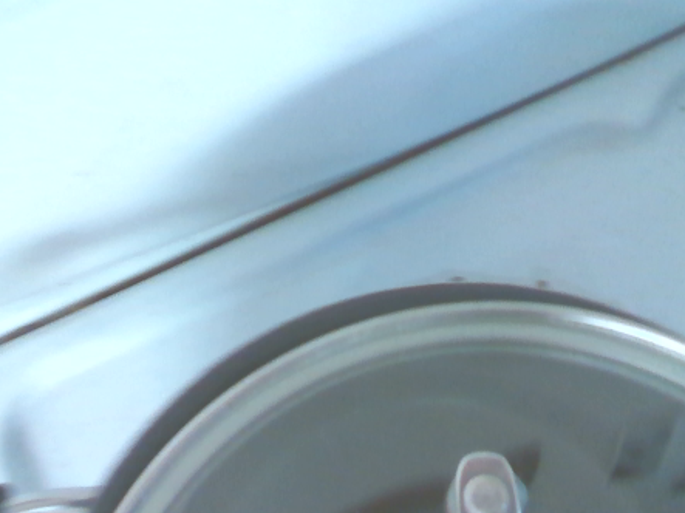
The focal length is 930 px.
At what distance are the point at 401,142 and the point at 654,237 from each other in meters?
0.086

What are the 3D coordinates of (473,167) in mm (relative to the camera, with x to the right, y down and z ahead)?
(42, -28, 303)

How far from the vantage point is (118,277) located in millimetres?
288

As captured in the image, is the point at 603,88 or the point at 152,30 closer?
the point at 152,30

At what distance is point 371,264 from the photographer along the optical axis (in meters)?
0.296

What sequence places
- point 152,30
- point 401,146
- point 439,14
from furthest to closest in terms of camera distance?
point 401,146
point 439,14
point 152,30

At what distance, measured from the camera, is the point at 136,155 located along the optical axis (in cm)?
24.1

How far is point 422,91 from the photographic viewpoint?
0.897 feet

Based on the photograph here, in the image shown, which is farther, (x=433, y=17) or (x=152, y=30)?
(x=433, y=17)

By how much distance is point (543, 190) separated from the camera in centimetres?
30.3

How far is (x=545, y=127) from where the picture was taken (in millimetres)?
306

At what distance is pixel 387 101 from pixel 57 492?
0.148 metres

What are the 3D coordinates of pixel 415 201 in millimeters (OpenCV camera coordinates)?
(23, -18, 301)

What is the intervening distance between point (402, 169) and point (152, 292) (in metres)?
0.089

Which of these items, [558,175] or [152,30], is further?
[558,175]

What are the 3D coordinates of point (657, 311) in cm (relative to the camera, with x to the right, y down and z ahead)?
(9.8, 1.7, 29.5)

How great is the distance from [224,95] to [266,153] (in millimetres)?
31

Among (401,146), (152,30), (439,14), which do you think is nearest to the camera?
(152,30)

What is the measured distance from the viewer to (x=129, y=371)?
0.943 feet

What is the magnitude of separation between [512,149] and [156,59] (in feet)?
0.428

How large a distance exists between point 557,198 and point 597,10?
58 millimetres

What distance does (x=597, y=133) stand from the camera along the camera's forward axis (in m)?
0.307

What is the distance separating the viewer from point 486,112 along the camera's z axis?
29.9cm
